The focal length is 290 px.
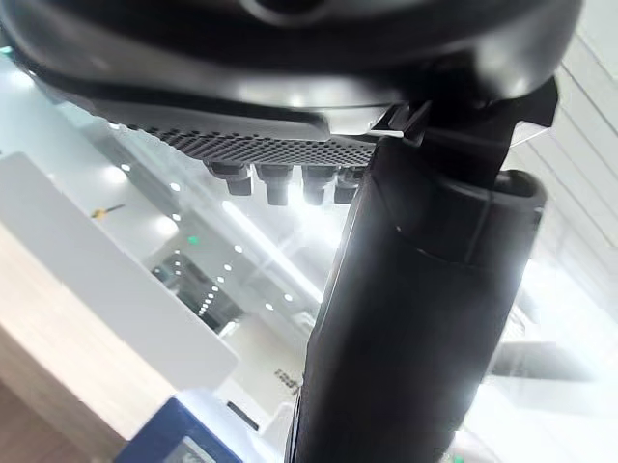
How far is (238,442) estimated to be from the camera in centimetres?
16.0

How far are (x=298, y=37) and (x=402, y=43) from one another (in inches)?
0.53

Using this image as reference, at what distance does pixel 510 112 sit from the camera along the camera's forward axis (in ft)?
0.15

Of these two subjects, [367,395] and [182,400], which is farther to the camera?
[182,400]

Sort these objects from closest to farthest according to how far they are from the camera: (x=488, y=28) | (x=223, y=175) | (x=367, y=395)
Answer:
(x=488, y=28), (x=367, y=395), (x=223, y=175)

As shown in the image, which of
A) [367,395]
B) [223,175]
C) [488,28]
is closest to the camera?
[488,28]

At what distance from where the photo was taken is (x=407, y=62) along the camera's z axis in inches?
1.61

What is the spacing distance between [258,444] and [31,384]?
14.3cm

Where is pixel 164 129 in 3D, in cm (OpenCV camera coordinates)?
(-3.3, -2.5, 6.2)

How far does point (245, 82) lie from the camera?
45 mm

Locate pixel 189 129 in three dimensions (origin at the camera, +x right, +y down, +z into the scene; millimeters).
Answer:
(-28, -25, 61)

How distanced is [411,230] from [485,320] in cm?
1.8

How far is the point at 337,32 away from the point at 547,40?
2.7cm

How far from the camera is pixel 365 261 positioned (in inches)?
1.93

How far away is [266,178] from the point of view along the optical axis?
15.2 cm

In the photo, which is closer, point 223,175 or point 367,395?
point 367,395

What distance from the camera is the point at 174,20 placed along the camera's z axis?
0.04 meters

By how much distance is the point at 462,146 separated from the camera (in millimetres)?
44

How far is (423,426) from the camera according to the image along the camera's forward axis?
0.06m

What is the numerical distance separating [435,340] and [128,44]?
0.06 m

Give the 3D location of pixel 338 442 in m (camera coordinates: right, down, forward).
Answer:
(0.004, 0.043, 0.064)

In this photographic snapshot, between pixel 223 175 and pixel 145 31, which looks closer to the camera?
pixel 145 31

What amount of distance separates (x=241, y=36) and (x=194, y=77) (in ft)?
0.04
